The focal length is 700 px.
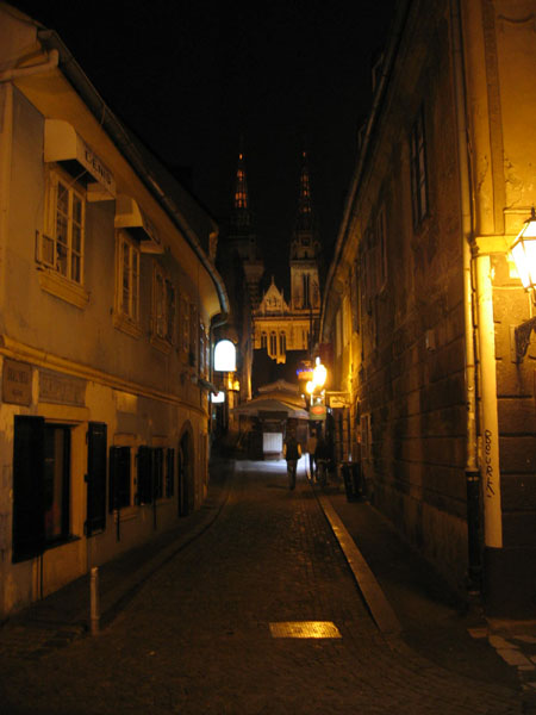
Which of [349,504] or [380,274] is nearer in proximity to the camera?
[380,274]

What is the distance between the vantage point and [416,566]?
10.1 meters

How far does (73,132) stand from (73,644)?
5825mm

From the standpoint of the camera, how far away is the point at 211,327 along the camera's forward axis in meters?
25.0

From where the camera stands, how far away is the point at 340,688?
5621mm

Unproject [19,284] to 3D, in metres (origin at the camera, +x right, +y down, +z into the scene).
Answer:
(-2.78, -0.82, 7.78)

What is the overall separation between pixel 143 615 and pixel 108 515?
3.15 meters

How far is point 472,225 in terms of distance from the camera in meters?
7.99

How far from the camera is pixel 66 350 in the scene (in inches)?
360

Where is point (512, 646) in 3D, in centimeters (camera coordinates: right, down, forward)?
(233, 275, 662)

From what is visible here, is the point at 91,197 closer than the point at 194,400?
Yes

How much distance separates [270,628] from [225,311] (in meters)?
16.8

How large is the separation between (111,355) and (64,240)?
2.39 metres

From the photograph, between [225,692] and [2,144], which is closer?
[225,692]

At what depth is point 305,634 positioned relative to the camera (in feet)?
23.6

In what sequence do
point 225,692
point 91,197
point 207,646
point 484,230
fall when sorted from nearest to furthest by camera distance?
point 225,692 < point 207,646 < point 484,230 < point 91,197

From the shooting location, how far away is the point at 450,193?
862 centimetres

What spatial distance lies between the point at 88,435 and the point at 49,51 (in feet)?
16.3

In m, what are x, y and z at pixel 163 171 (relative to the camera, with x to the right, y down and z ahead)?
(-2.71, -4.84, 18.06)

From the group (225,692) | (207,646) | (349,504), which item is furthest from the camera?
(349,504)

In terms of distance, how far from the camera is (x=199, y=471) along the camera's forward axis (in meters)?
19.1

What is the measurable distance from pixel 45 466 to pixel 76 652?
2.96 metres

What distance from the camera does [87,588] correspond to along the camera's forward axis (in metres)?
8.77
